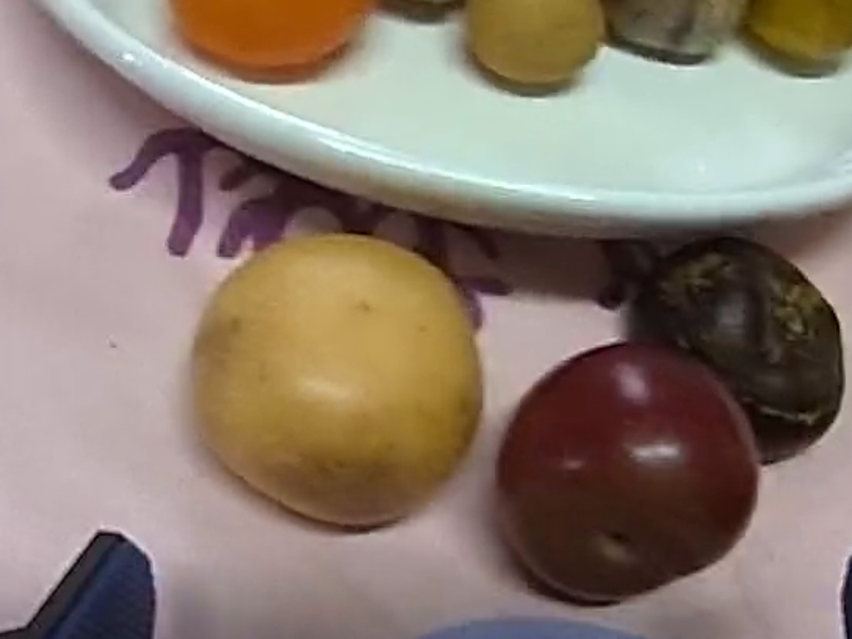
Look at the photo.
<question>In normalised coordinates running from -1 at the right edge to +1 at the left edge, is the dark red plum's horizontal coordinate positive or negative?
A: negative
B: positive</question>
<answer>A</answer>
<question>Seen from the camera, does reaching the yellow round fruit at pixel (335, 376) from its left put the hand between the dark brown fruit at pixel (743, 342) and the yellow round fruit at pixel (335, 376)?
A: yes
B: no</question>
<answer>B</answer>
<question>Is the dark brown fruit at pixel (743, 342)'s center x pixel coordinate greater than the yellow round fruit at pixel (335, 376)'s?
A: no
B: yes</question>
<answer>B</answer>
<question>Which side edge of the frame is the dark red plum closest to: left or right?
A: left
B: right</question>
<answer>B</answer>
